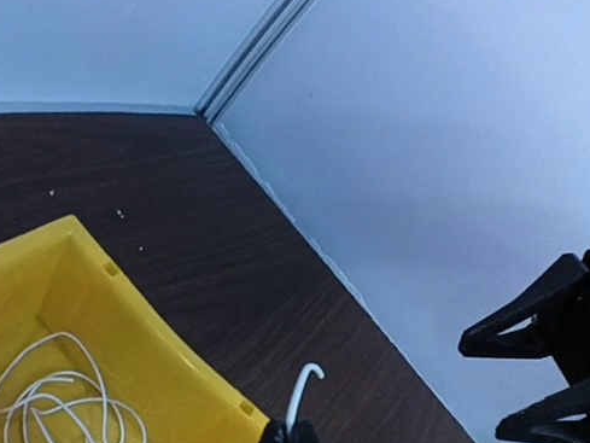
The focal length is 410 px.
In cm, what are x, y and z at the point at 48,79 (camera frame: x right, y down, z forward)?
(-23.7, -13.9, 32.7)

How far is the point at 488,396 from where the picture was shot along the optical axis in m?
0.464

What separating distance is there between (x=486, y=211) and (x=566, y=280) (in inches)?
10.93

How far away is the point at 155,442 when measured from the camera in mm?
192

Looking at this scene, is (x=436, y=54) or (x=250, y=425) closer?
(x=250, y=425)

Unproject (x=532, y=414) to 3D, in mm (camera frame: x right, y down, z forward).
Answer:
(99, 79, 135)

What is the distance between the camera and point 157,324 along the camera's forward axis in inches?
6.63

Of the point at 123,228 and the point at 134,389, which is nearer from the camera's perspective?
the point at 134,389

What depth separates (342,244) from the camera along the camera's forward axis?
52.6cm

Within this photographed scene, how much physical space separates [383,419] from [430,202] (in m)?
0.253

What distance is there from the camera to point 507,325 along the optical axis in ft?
0.593

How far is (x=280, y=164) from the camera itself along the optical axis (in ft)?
1.798

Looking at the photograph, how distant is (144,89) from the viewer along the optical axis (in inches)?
17.81

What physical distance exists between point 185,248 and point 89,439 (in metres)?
0.187

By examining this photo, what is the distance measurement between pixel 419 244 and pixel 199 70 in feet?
1.172

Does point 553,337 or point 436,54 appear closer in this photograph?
point 553,337

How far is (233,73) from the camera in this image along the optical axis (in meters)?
0.530

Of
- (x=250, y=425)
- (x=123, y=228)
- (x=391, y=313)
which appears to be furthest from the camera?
(x=391, y=313)

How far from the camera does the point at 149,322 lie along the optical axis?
16.7 centimetres

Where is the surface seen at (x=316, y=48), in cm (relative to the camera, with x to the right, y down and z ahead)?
(2.9, -22.4, 49.5)

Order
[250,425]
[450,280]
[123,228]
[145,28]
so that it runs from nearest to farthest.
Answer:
[250,425], [123,228], [145,28], [450,280]

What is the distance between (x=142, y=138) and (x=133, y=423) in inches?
11.55

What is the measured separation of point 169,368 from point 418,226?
37.6 centimetres
